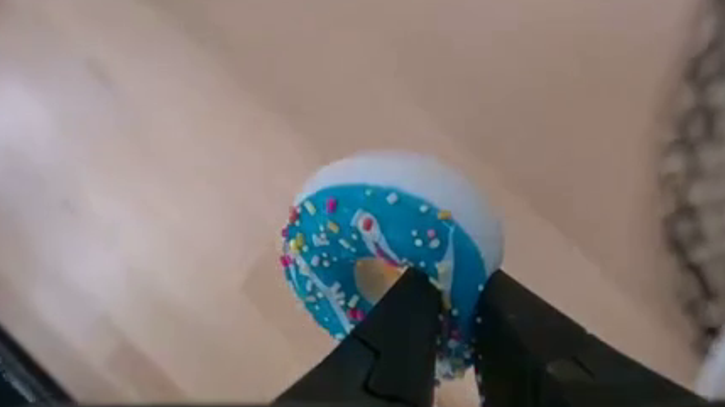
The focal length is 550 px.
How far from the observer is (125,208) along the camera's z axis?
311mm

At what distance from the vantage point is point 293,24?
0.746 feet

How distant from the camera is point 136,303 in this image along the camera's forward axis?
0.335 m

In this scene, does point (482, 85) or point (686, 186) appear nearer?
point (686, 186)

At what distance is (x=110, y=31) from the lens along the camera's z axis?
0.903 ft

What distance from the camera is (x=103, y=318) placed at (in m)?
0.355

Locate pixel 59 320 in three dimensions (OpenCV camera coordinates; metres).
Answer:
(-0.198, 0.077, 0.378)

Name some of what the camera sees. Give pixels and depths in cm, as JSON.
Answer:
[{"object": "small blue-iced donut", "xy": [376, 262], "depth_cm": 10.5}]

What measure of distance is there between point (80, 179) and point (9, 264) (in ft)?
0.368

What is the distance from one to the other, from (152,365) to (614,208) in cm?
28.7

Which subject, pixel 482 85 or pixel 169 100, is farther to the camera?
pixel 169 100

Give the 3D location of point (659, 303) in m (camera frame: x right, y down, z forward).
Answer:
(0.111, 0.037, 0.193)

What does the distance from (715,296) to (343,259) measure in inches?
5.74

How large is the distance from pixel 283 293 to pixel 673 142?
18.9 cm

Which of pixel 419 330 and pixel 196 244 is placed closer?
pixel 419 330

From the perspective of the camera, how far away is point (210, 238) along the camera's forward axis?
28.9 cm

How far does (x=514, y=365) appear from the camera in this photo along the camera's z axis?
0.077 meters

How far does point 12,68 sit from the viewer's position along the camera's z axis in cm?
31.7
